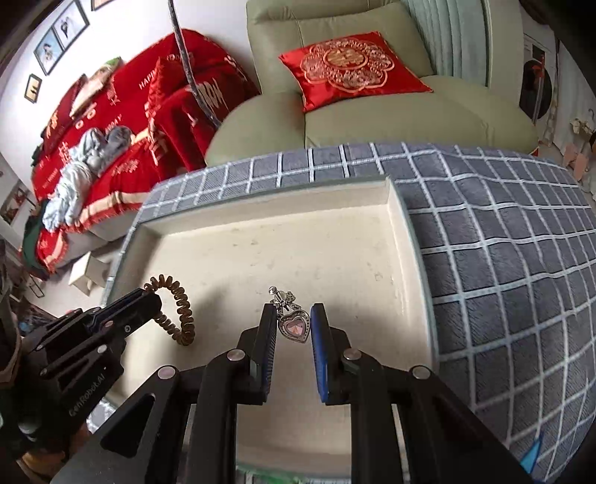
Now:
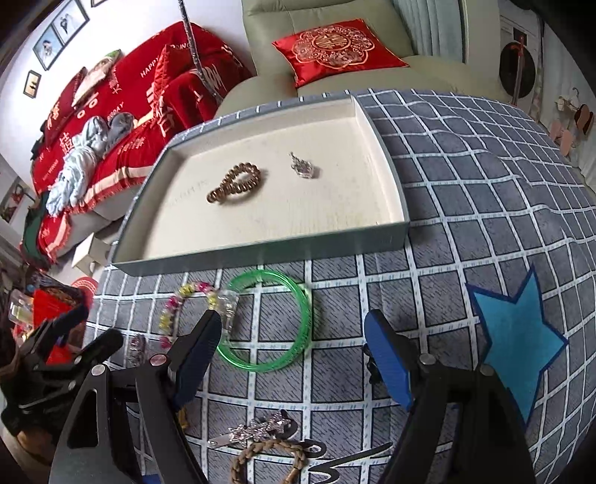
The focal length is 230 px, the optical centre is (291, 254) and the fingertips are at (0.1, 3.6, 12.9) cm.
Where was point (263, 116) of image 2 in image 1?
[256, 199]
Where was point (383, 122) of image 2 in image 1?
[426, 218]
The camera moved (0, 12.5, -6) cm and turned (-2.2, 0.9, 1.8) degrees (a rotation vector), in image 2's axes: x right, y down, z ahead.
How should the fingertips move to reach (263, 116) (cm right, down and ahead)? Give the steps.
Same point in image 1: (256, 199)
Lens distortion: too large to triangulate
Estimated depth: about 26.5 cm
Right of the camera: about -3.8 cm
Down from the camera: about -18.4 cm
Offset = (right, down, depth) - fingertips = (-3.8, -18.4, 26.5) - (0.1, 3.6, 12.9) = (-3.9, -22.0, 13.6) cm
Between the fingers? no
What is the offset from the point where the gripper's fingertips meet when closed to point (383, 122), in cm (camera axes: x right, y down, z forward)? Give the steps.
Same point in image 1: (426, 218)
Lens distortion: too large to triangulate
Estimated depth: about 24.0 cm
Right of the camera: about 11.7 cm
Down from the camera: about -16.8 cm
Offset = (right, down, depth) - fingertips = (11.7, -16.8, 24.0) - (0.1, 3.6, 12.9) = (11.6, -20.4, 11.1) cm
Between the fingers? no
